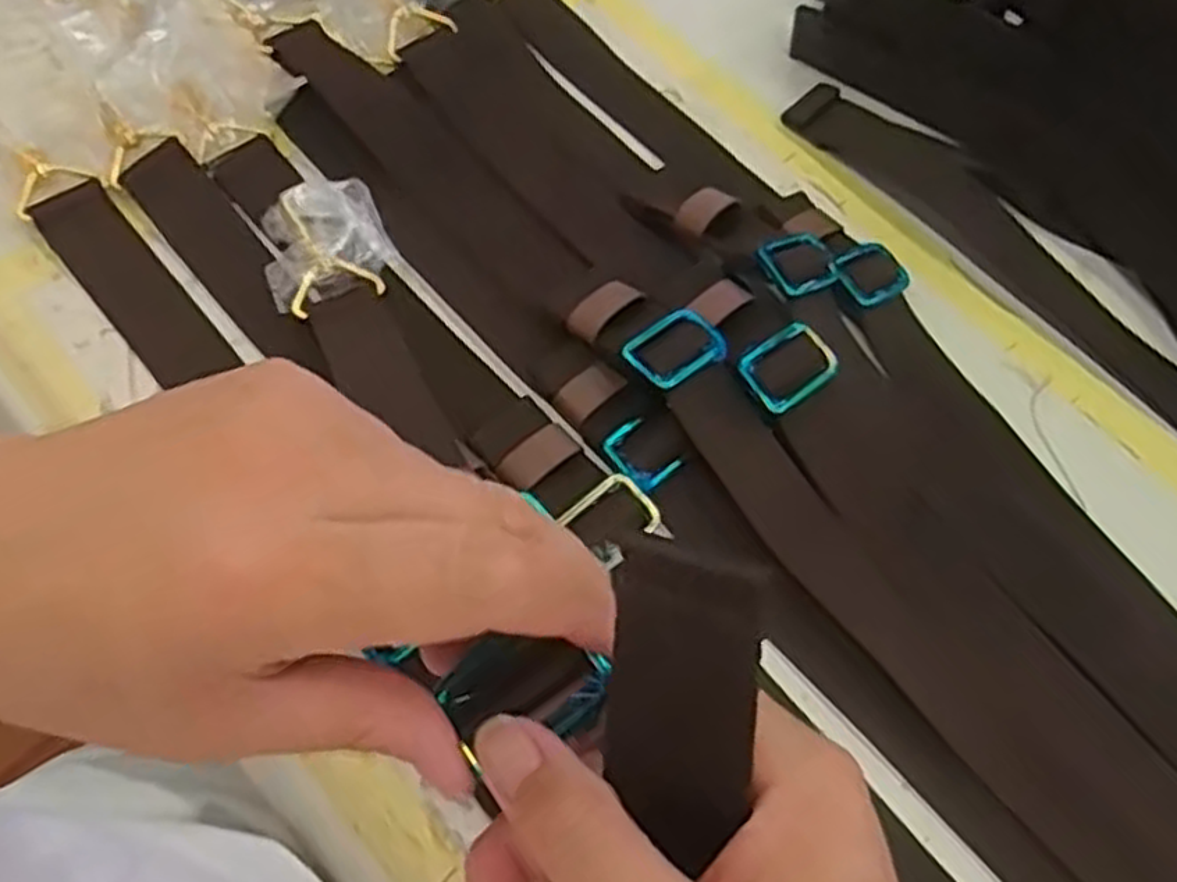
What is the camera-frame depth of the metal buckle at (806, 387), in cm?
43.3
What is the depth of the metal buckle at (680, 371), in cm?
42.7
